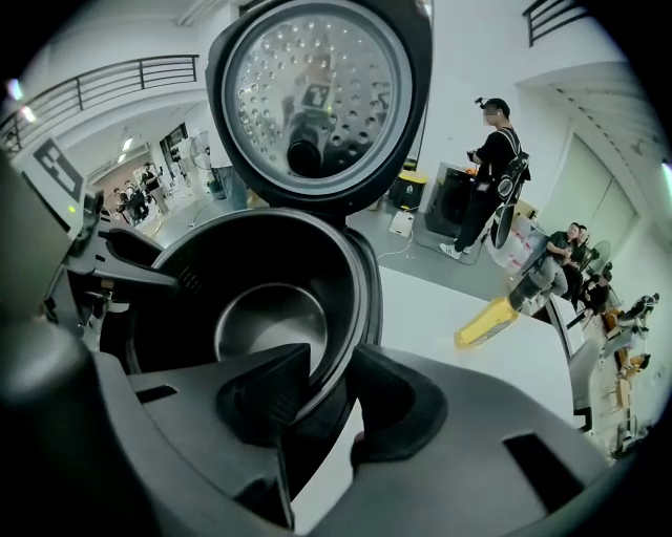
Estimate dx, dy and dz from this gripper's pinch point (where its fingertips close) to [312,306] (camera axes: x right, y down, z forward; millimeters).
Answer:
(-19, 0, 91)

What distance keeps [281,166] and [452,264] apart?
189.8cm

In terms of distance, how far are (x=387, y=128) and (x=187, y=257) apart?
10.92 inches

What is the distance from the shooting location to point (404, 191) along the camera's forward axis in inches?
82.82

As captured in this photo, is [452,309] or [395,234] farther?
[395,234]

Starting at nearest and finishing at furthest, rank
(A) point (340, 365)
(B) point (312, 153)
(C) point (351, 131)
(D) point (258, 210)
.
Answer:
1. (A) point (340, 365)
2. (C) point (351, 131)
3. (B) point (312, 153)
4. (D) point (258, 210)

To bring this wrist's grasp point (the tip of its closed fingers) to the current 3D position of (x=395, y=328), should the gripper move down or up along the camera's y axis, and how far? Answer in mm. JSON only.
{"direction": "down", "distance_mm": 79}

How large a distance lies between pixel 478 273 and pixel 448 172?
119.1cm

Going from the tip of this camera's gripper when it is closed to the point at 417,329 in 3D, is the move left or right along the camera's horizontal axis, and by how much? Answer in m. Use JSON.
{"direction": "right", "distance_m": 0.186}

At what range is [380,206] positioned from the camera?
237.3cm

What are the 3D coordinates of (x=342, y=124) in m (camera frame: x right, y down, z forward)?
(0.011, -0.149, 0.134)

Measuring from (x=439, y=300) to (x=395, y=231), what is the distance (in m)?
1.687

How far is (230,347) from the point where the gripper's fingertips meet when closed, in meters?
0.144

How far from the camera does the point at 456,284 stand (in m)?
1.322

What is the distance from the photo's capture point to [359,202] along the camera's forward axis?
182 millimetres

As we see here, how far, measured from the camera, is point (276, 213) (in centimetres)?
16.2

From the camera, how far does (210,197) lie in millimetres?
3006

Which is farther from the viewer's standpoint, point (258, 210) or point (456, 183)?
point (456, 183)

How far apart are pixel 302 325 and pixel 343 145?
0.716ft

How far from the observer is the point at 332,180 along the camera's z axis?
0.603 ft

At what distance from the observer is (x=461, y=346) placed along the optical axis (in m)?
0.252

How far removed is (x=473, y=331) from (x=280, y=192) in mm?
407

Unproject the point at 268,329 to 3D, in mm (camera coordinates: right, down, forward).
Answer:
(-83, 83, 189)

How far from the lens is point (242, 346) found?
0.170 meters

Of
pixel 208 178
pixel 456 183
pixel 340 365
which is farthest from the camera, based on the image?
pixel 208 178

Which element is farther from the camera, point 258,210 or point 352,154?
point 258,210

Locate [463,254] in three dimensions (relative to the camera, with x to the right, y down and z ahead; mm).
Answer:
(1587, -136, 1603)
